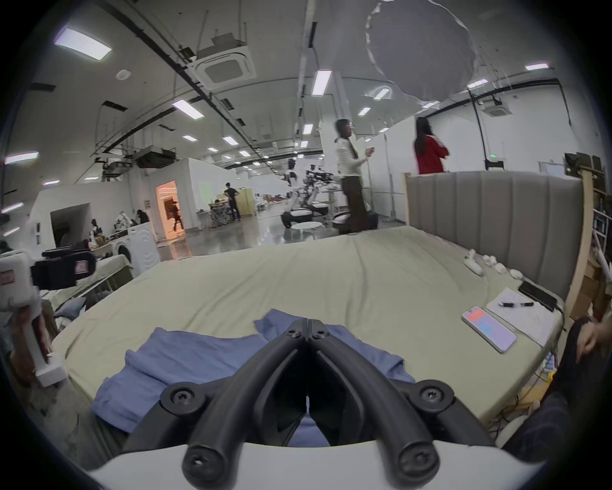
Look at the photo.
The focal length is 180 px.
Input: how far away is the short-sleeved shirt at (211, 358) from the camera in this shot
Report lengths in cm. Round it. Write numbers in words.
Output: Thirty-one centimetres.
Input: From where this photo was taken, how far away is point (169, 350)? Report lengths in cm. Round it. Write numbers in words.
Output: Thirty-one centimetres.
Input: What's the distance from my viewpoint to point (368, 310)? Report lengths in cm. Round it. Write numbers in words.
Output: Forty-two centimetres.
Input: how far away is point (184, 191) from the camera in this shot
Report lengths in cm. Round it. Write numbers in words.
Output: Six hundred thirteen centimetres.
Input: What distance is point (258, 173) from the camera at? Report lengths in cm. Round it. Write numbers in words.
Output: Seven hundred seventy-two centimetres.
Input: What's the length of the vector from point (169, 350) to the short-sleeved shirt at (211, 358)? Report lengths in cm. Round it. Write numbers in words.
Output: Thirteen centimetres.
